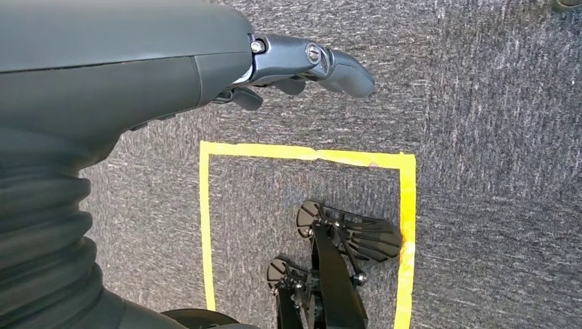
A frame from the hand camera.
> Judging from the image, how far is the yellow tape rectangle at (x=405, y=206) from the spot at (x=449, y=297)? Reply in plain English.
The distance of the yellow tape rectangle at (x=405, y=206) from the spot at (x=449, y=297) is about 22.6 cm.
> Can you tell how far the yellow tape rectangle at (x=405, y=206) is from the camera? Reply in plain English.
Seen from the camera, the yellow tape rectangle at (x=405, y=206) lies at a depth of 67.7 cm.
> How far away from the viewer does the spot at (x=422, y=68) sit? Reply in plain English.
The distance between the lens and the spot at (x=422, y=68) is 63.1 cm.
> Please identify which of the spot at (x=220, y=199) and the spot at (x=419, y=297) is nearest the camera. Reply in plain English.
Between the spot at (x=220, y=199) and the spot at (x=419, y=297), the one that comes first in depth is the spot at (x=419, y=297).
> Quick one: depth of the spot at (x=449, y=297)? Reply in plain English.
The distance between the lens and the spot at (x=449, y=297) is 66.1 cm.
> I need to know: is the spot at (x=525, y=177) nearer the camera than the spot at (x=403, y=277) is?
yes
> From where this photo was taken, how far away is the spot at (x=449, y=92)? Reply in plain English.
The spot at (x=449, y=92) is at a depth of 61.6 cm.
